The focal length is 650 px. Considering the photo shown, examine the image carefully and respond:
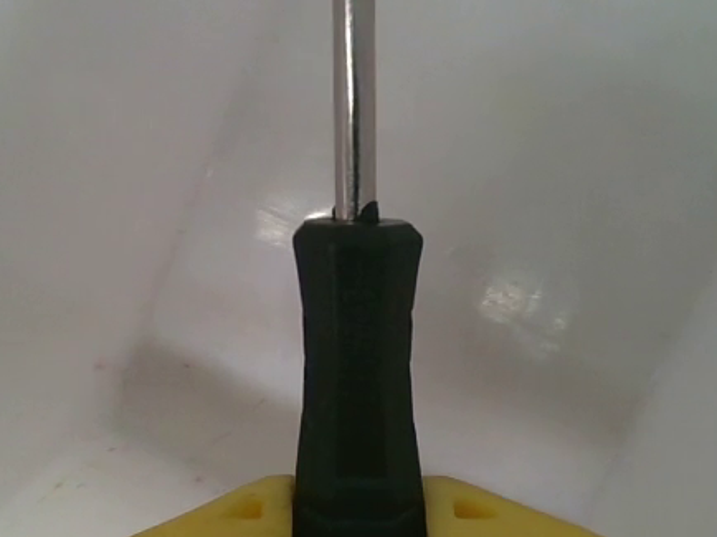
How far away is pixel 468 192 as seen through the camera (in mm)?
130

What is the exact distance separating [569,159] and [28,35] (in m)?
0.115

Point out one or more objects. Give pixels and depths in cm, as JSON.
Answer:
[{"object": "screwdriver", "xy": [359, 362], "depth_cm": 7.8}, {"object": "white bin", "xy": [65, 195], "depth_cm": 13.8}]

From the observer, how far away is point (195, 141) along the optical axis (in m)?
0.135

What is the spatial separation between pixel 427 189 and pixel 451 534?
7.3cm

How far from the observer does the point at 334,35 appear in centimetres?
12.9

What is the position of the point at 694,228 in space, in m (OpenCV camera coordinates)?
(0.065, -0.008, 0.127)

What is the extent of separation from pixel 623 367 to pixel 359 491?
7.7 centimetres

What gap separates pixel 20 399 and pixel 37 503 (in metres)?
0.024

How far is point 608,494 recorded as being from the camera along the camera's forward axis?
13.2cm

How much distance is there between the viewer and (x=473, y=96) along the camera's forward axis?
0.420 feet

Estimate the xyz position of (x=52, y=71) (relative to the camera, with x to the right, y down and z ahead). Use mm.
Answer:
(-65, -42, 136)

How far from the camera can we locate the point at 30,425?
0.143 metres

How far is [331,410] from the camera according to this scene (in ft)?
0.253

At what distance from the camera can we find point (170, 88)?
0.134m
